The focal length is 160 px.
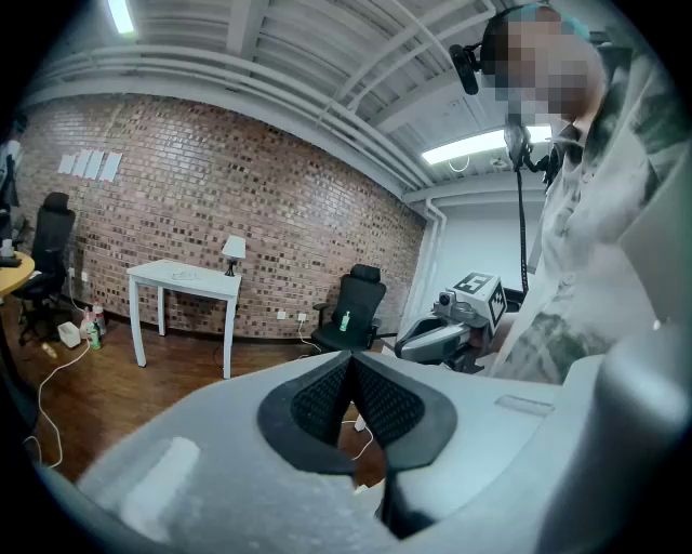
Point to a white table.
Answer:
(181,278)

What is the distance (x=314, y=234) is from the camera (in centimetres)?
175.7

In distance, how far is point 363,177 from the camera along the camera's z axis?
194.7 centimetres

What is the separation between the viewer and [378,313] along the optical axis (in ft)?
8.229

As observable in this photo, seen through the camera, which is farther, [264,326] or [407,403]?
[264,326]

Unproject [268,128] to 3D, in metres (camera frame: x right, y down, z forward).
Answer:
(-0.802, -1.492, 1.255)

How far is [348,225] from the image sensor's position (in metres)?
1.961

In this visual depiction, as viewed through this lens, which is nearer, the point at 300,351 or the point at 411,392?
the point at 411,392

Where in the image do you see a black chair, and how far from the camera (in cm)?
(355, 307), 168.6 cm

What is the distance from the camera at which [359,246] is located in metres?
2.099

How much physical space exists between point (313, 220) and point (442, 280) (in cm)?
199.0

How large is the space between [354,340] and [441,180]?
2.697 m

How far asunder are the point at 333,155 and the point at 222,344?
243.9 centimetres

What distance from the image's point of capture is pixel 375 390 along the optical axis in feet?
0.264

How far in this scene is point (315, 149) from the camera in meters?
1.561

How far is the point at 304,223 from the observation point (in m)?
1.676

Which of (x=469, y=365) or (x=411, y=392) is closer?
(x=411, y=392)

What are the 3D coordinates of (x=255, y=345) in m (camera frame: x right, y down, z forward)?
(-1.006, 0.815, 1.581)

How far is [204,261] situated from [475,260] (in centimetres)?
317.3
